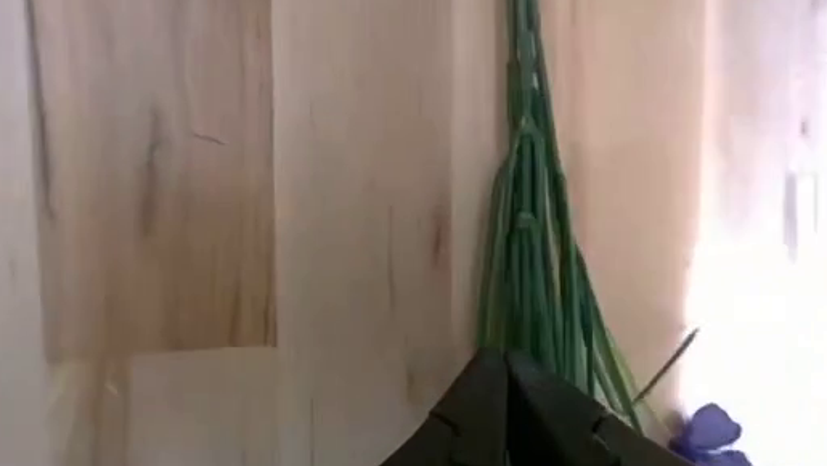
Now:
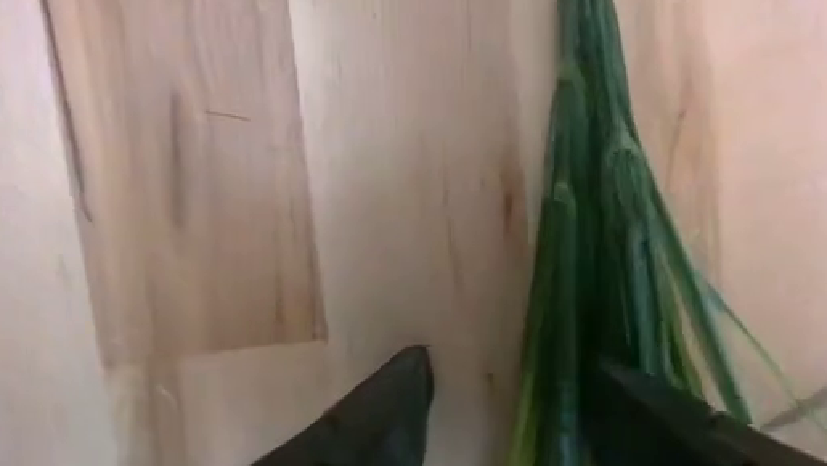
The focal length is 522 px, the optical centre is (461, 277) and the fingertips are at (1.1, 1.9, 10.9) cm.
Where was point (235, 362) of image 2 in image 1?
[187, 362]
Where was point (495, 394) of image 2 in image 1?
[413, 390]
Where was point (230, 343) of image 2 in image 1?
[184, 344]
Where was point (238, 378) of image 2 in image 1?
[189, 377]
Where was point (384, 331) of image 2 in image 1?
[328, 340]
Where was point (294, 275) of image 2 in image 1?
[253, 286]
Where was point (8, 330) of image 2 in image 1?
out of view
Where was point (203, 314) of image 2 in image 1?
[160, 316]
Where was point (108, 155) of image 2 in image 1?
[80, 160]
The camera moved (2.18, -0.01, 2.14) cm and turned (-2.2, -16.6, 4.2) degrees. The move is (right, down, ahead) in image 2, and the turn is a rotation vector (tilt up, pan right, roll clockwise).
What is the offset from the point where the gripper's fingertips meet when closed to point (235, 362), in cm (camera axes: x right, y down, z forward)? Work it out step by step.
Match in image 1: (187, 362)
Lens distortion: small
Corrected for the turn = (187, 362) rotated by (2.2, 16.6, -4.2) degrees = (365, 347)
Disparity in x = 365 - 235 = 130 px
Pixels from centre = 365 - 461 = -96 px
Depth = (focal length * move right - pixels from centre * move ahead) / disparity = (522 * 2.18 - (-96) * 2.14) / 130 = (1137.96 - (-205.44)) / 130 = 1343.4 / 130 = 10.3 cm
Right of the camera = (x - centre x) * depth / focal length = (235 - 461) * 10.3 / 522 = -4.5 cm
Down from the camera = (y - centre y) * depth / focal length = (362 - 277) * 10.3 / 522 = 1.7 cm
From the fingertips = (right, down, depth) - fingertips = (-4.5, 1.7, 10.3) - (1.1, 1.9, 10.9) = (-5.6, -0.2, -0.6) cm
Is that point where the fingertips would close? no
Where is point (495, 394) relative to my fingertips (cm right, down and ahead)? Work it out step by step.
Match in image 1: (413, 390)
Lens distortion: small
Corrected for the turn = (413, 390) rotated by (2.2, 16.6, -4.2) degrees = (573, 368)
Disparity in x = 573 - 495 = 78 px
Pixels from centre = 573 - 461 = 112 px
Depth = (focal length * move right - pixels from centre * move ahead) / disparity = (522 * 2.18 - 112 * 2.14) / 78 = (1137.96 - 239.68) / 78 = 898.28 / 78 = 11.5 cm
Right of the camera = (x - centre x) * depth / focal length = (495 - 461) * 11.5 / 522 = 0.7 cm
Down from the camera = (y - centre y) * depth / focal length = (394 - 277) * 11.5 / 522 = 2.6 cm
From the fingertips = (right, down, depth) - fingertips = (0.7, 2.6, 11.5) - (1.1, 1.9, 10.9) = (-0.4, 0.7, 0.6) cm
Is that point where the fingertips would close? yes
